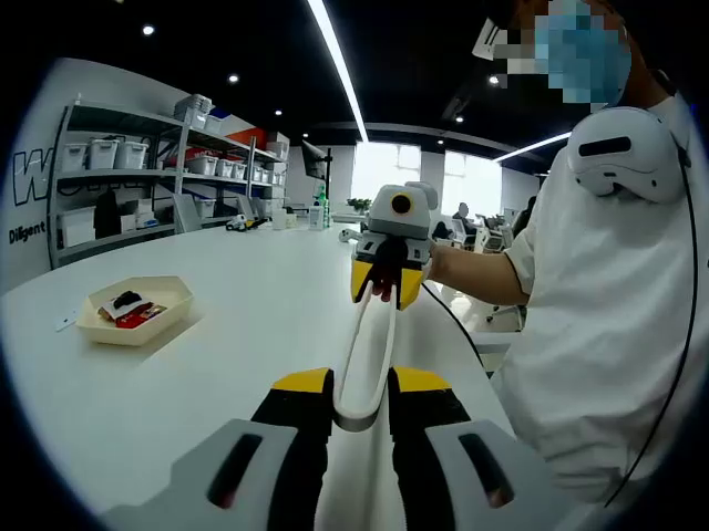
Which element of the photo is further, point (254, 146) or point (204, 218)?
point (254, 146)

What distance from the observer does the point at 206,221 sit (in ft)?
7.86

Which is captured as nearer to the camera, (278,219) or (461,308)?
(278,219)

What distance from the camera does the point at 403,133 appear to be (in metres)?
5.11

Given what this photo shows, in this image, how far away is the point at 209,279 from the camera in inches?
16.07

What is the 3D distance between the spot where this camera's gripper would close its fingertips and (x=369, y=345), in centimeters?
14.1

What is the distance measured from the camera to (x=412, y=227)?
27.9 centimetres

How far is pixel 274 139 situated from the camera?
4.30 metres

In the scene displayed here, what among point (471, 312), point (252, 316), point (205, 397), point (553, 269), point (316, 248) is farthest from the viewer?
point (471, 312)

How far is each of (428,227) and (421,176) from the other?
228.11 inches

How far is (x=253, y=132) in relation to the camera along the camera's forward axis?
369.4 cm

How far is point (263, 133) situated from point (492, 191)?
5712mm

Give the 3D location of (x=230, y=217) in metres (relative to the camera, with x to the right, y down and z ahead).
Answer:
(-1.879, -0.692, 3.011)

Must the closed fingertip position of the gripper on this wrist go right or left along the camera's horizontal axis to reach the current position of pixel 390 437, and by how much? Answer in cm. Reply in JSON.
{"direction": "right", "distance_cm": 2.5}

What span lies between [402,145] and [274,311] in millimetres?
6005

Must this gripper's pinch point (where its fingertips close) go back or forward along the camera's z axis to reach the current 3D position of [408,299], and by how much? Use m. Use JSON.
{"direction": "forward", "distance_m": 0.076}

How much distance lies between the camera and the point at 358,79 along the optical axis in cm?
283.5

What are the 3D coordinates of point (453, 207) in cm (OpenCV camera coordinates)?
(240.3, -145.8, 550.0)

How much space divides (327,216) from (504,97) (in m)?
3.60

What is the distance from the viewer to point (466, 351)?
0.815ft

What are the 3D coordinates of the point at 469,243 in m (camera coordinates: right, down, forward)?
(2.299, -0.433, 4.509)

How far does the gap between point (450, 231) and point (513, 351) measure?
5.69 m

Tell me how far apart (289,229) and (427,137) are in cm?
523.3

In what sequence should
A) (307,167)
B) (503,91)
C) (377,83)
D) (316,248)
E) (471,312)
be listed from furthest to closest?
1. (377,83)
2. (503,91)
3. (471,312)
4. (307,167)
5. (316,248)

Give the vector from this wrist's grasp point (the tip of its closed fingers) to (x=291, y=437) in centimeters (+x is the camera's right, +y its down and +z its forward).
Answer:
(-1.6, -0.2, -7.4)

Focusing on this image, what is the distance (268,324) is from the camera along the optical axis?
0.917 feet

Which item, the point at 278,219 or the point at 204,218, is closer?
the point at 278,219
